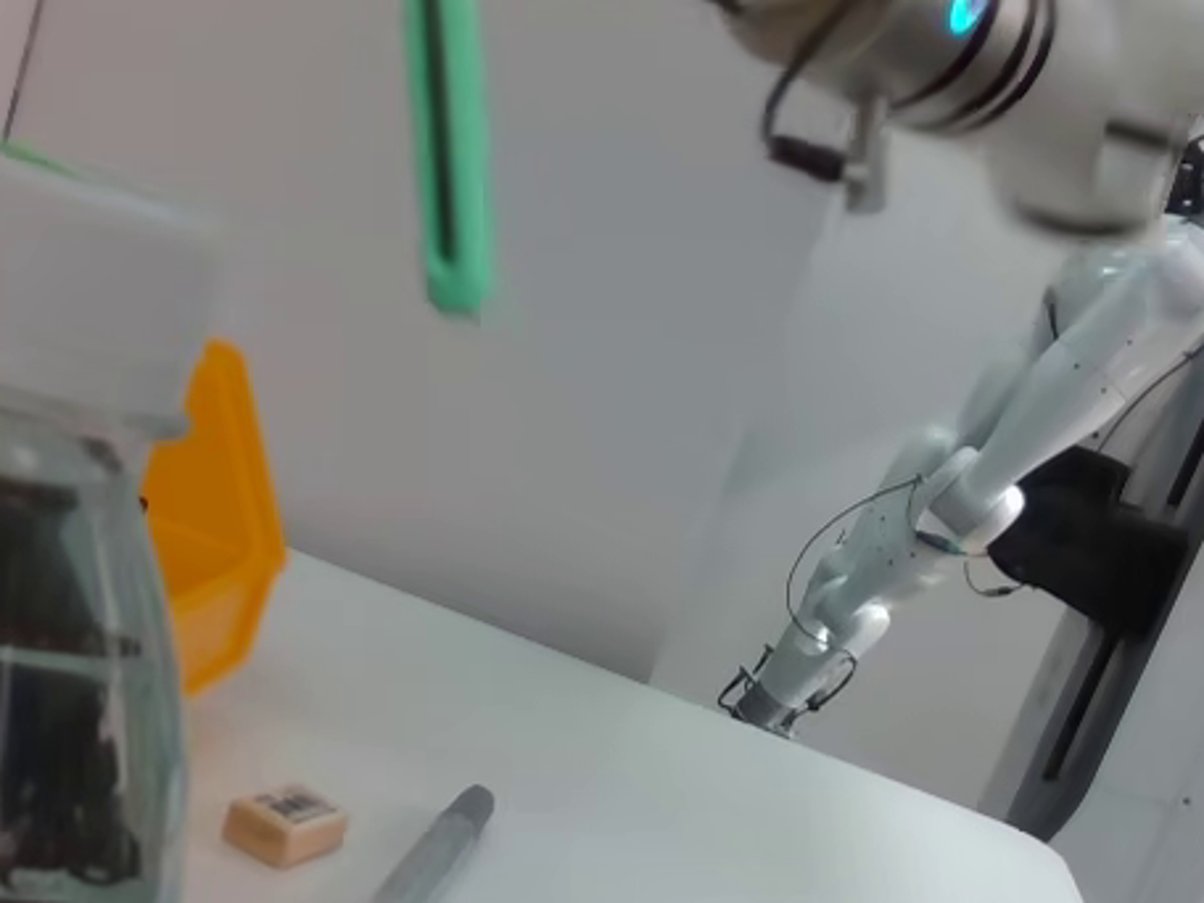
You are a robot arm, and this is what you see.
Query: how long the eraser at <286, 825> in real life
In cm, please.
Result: Along its longest axis, the eraser at <286, 825> measures 3.4 centimeters.
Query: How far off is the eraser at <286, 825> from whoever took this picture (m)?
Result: The eraser at <286, 825> lies at roughly 0.449 meters from the camera.
